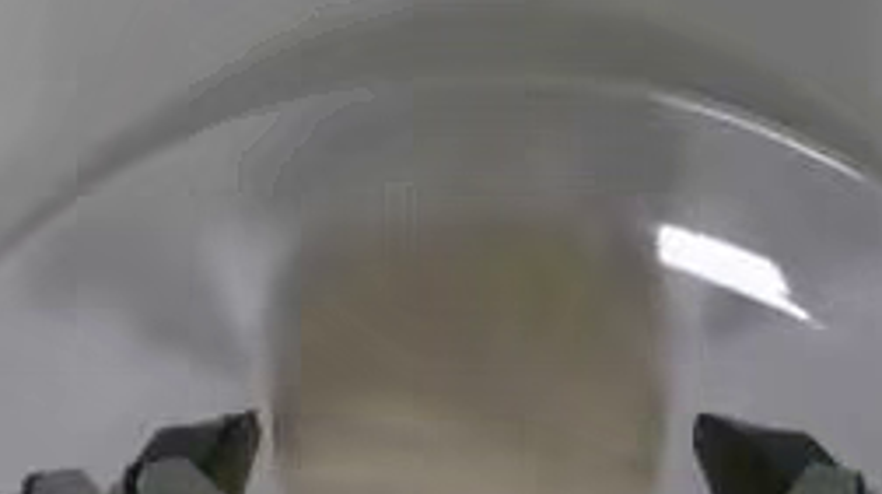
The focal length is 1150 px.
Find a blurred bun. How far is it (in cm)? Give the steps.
Location: (467, 362)
Edges: (271, 376), (666, 376)
Apparent size = 666 - 271 = 395 px
True size: about 8.5 cm
Distance from the camera = focal length * true size / apparent size = 1150 * 8.5 / 395 = 24.7 cm
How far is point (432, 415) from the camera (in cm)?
24.4
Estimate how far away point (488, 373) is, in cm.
24.5
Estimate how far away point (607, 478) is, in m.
0.25
